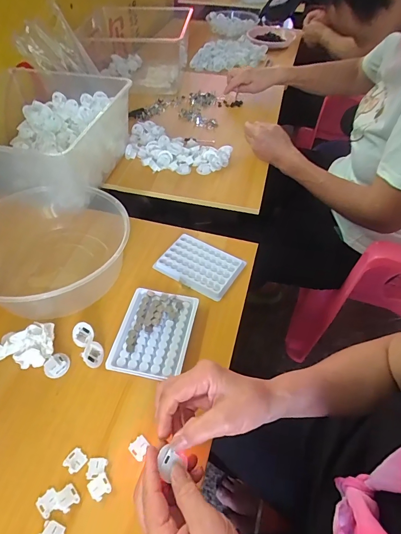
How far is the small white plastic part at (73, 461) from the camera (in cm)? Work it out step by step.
Endpoints: (81, 448), (62, 466)
Real span ≈ 2.8 cm
Span in the image = √((81 − 62)² + (466 − 448)²) = 26 px
Focal length ≈ 330 px
Depth = focal length × real span / span in the image = 330 × 2.8 / 26 = 35.5 cm
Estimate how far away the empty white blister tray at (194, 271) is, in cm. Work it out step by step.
Endpoints: (166, 249), (232, 284)
Real span ≈ 12.3 cm
Span in the image = √((232 − 166)² + (284 − 249)²) = 75 px
Depth = focal length × real span / span in the image = 330 × 12.3 / 75 = 54.1 cm
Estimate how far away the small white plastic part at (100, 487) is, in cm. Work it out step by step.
Endpoints: (92, 478), (102, 499)
Real span ≈ 2.4 cm
Span in the image = √((102 − 92)² + (499 − 478)²) = 23 px
Depth = focal length × real span / span in the image = 330 × 2.4 / 23 = 34.4 cm
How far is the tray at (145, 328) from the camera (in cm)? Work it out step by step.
Endpoints: (162, 292), (141, 376)
Real span ≈ 12.1 cm
Span in the image = √((162 − 141)² + (376 − 292)²) = 87 px
Depth = focal length × real span / span in the image = 330 × 12.1 / 87 = 45.9 cm
